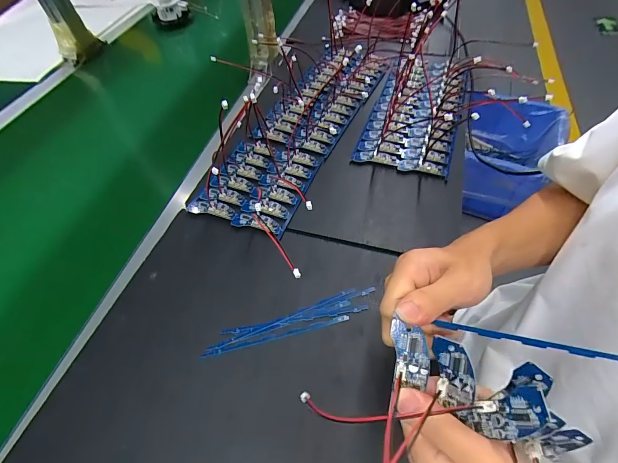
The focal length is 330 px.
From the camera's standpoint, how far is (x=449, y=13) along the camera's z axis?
0.539 metres

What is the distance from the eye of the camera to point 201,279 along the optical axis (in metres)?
0.389

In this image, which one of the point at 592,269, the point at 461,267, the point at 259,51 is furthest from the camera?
the point at 259,51

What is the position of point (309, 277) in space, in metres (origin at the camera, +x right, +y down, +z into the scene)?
(0.000, 0.053, 0.381)

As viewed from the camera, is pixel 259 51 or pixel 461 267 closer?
pixel 461 267

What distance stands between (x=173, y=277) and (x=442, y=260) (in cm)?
30.0

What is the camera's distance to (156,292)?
383 millimetres

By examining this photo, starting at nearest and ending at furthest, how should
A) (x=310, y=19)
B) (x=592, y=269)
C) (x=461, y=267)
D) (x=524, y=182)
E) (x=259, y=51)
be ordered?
1. (x=461, y=267)
2. (x=592, y=269)
3. (x=259, y=51)
4. (x=310, y=19)
5. (x=524, y=182)

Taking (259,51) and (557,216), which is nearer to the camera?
(557,216)

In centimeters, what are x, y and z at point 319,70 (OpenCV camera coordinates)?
(2.0, -30.1, 61.6)

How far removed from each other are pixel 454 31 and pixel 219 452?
0.704 meters

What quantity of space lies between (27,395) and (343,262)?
4.581 ft

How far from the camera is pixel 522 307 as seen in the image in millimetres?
337

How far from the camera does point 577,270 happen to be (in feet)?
0.910

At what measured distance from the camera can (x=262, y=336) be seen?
34.4 cm

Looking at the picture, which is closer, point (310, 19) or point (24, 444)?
point (24, 444)

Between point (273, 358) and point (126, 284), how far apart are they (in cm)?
20.0

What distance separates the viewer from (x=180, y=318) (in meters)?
0.365

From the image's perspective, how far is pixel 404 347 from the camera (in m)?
0.226

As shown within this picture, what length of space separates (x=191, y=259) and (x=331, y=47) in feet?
1.748

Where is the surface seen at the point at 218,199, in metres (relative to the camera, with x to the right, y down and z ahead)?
(-0.123, -0.044, 0.451)

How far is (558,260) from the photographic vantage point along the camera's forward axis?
300 mm

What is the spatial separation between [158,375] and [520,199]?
52.17 inches
